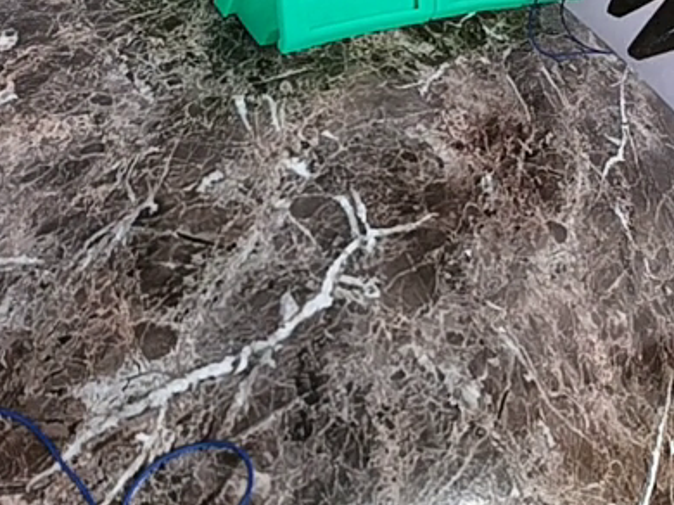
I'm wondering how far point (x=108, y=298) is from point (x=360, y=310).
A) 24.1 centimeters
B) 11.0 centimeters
B
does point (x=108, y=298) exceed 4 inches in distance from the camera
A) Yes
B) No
A
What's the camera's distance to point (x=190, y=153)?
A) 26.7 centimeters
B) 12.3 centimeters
A
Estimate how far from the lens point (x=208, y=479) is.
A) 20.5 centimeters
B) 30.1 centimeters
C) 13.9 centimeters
A
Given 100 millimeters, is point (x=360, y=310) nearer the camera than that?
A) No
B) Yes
A
